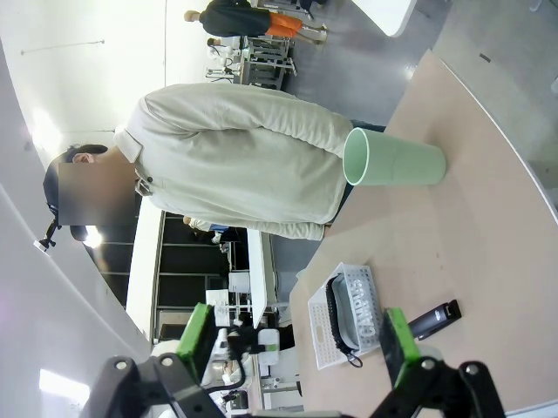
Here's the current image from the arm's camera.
<question>distance from camera to the spot at 57,48 (m)?</question>
<answer>3.64 m</answer>
<question>the spot at 215,259 further from lens than the spot at 395,75
Reply YES or NO.</question>
<answer>YES</answer>
<question>The spot at 506,299 — depth (m)?</question>
<answer>0.34 m</answer>
<question>What is the distance between the camera and the spot at 264,171 (m)?</question>
<answer>0.86 m</answer>
<question>Can you measure the spot at 264,171 to the spot at 215,259 (m)?</question>
<answer>5.70 m</answer>
